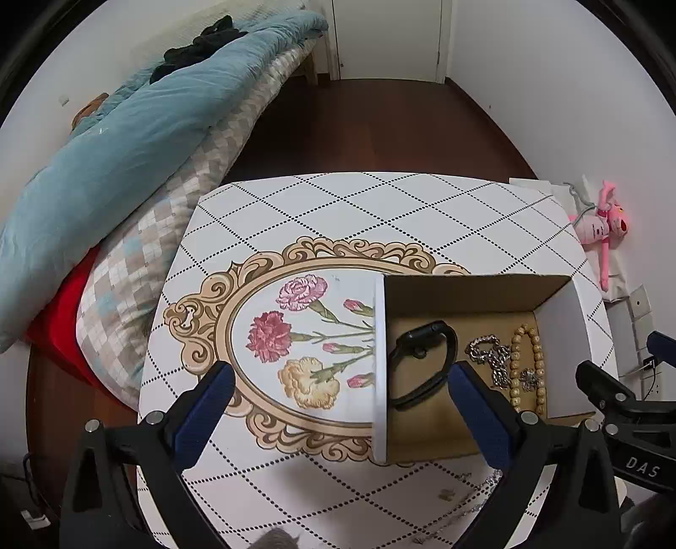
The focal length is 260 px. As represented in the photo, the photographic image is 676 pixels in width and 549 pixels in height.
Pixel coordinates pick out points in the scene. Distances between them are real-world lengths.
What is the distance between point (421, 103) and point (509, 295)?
1.712m

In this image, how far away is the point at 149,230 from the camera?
11.76 inches

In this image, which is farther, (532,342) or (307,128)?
(307,128)

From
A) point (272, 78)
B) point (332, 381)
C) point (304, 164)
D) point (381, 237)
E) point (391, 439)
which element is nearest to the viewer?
point (391, 439)

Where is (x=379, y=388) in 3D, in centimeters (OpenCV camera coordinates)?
(2.2, 5.7, 13.8)

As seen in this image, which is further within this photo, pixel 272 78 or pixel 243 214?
pixel 272 78

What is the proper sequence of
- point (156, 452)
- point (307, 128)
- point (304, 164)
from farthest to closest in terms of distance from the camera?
1. point (307, 128)
2. point (304, 164)
3. point (156, 452)

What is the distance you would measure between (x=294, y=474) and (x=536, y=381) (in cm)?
23.4

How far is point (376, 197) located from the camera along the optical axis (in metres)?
0.303

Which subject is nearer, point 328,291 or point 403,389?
point 403,389

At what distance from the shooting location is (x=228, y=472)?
0.173 m

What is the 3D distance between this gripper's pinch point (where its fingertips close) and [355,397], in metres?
0.093

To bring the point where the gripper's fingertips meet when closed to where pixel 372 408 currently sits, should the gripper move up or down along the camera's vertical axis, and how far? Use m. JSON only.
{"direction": "down", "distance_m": 0.065}

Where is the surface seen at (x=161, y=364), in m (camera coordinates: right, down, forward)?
(-0.190, 0.082, 0.222)

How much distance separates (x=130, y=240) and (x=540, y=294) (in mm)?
496

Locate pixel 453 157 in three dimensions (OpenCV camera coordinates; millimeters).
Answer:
(536, -612, 1034)

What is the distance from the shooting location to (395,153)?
41.34 inches

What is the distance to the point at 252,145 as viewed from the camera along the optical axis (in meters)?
1.165

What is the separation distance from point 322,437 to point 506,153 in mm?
1503

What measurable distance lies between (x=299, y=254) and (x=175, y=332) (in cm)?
16.3

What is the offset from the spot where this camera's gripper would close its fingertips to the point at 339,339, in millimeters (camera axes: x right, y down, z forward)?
(1, 12, 96)

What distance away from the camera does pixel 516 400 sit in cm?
17.6

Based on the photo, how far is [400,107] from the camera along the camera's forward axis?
4.251ft

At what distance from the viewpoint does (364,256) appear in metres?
0.265

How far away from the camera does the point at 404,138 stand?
1111 millimetres

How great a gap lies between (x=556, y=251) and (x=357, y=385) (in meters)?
0.303

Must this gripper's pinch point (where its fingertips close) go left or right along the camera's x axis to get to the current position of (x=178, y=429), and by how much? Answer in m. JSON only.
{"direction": "left", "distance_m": 0.050}
